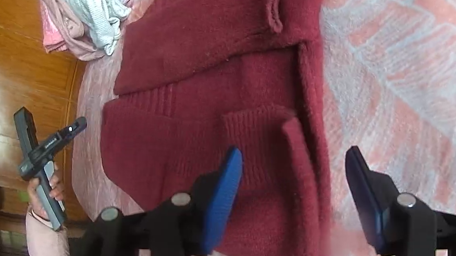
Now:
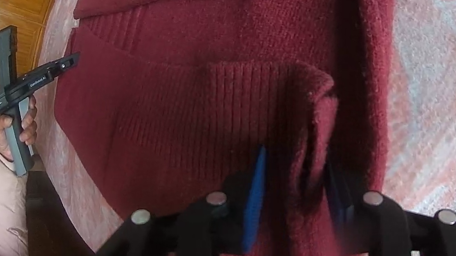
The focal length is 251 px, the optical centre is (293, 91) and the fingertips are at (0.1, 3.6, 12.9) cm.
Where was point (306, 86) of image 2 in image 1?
[280, 118]
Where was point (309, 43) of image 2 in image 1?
[278, 93]
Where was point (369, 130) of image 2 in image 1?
[313, 135]
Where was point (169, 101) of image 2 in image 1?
[202, 144]
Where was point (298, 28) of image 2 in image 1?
[271, 86]
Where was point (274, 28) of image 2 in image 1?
[258, 88]
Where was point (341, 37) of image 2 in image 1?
[294, 86]
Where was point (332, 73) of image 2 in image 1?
[293, 108]
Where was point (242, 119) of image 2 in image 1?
[247, 142]
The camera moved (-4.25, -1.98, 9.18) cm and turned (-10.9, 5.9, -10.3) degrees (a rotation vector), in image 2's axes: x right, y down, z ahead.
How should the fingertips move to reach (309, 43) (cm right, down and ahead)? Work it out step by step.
Match in image 1: (278, 93)
Lens distortion: small
Corrected for the turn = (278, 93) rotated by (10.9, -5.9, 10.3) degrees = (256, 39)
Parallax in x = 256 − 309 = -53 px
Pixels from centre = 256 − 293 = -37 px
Depth = (focal length × move right − pixels from centre × move ahead) / parallax = (251 × (-4.25) − (-37) × 9.18) / (-53) = (-1066.75 − (-339.66)) / (-53) = -727.09 / (-53) = 13.7 cm
Right of the camera = (x − centre x) × depth / focal length = (309 − 293) × 13.7 / 251 = 0.9 cm
Down from the camera = (y − centre y) × depth / focal length = (43 − 91) × 13.7 / 251 = -2.6 cm
From the fingertips = (right, down, depth) − fingertips = (0.9, -2.6, 13.7) − (0.1, 3.6, 12.9) = (0.8, -6.2, 0.8) cm
Would the fingertips close on that exact spot? no
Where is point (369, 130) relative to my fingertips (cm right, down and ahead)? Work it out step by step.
Match in image 1: (313, 135)
Lens distortion: small
Corrected for the turn = (313, 135) rotated by (10.9, -5.9, 10.3) degrees = (283, 87)
Parallax in x = 283 − 369 = -86 px
Pixels from centre = 283 − 293 = -10 px
Depth = (focal length × move right − pixels from centre × move ahead) / parallax = (251 × (-4.25) − (-10) × 9.18) / (-86) = (-1066.75 − (-91.8)) / (-86) = -974.95 / (-86) = 11.3 cm
Right of the camera = (x − centre x) × depth / focal length = (369 − 293) × 11.3 / 251 = 3.4 cm
Down from the camera = (y − centre y) × depth / focal length = (130 − 91) × 11.3 / 251 = 1.8 cm
From the fingertips = (right, down, depth) − fingertips = (3.4, 1.8, 11.3) − (0.1, 3.6, 12.9) = (3.3, -1.8, -1.6) cm
Would the fingertips close on that exact spot? no
